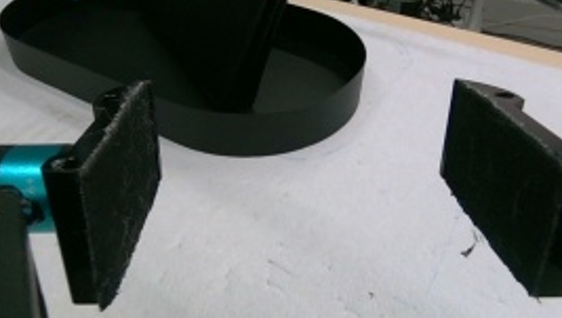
Seen from the camera, of the spot at x=552, y=121 and the spot at x=413, y=268 the further one is the spot at x=552, y=121.
The distance between the camera and the spot at x=215, y=257 comes out to 0.21 m.
By my estimate, the spot at x=293, y=308 is 0.19 m from the camera.
Of the spot at x=346, y=190 and the spot at x=520, y=13, the one in front from the camera's view is the spot at x=346, y=190.
